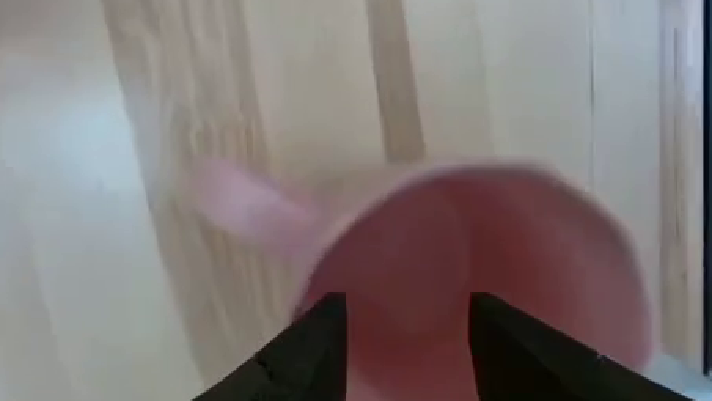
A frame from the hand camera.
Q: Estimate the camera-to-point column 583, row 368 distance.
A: 6.9 cm.
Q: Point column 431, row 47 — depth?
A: 20.1 cm.
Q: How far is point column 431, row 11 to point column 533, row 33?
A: 4.4 cm.
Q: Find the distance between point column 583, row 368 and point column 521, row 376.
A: 1.2 cm.
